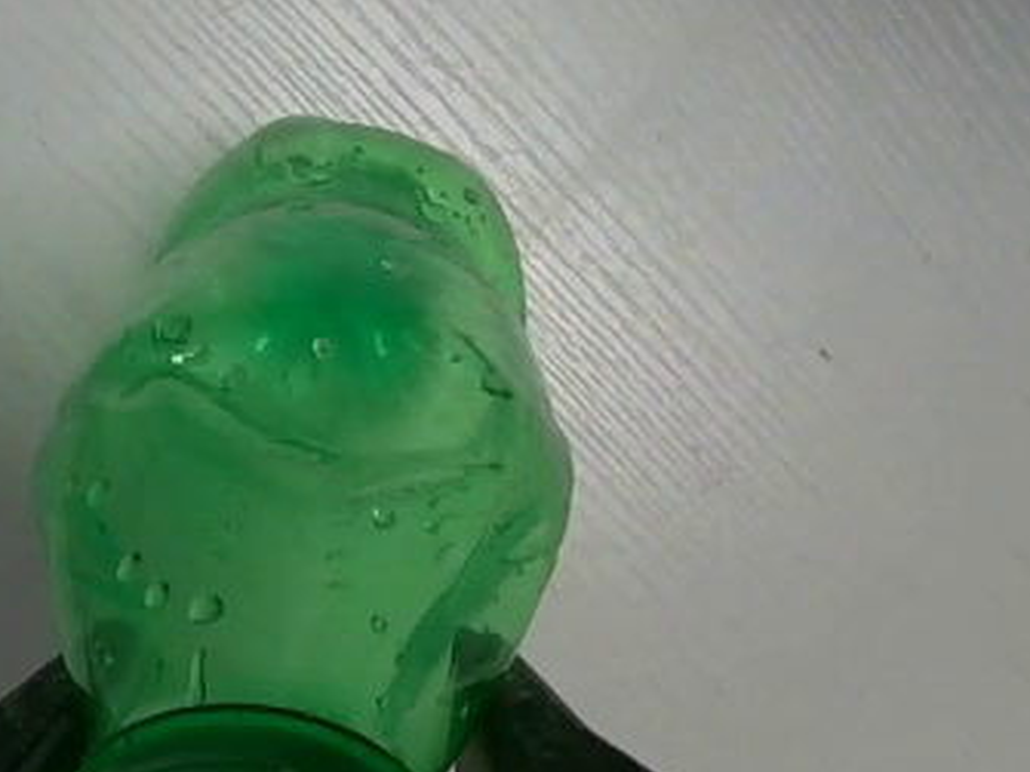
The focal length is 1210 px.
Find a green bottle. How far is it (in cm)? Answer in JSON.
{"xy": [309, 472], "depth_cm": 11.2}
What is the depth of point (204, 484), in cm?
11.2
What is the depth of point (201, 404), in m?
0.116
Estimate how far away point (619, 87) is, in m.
0.229
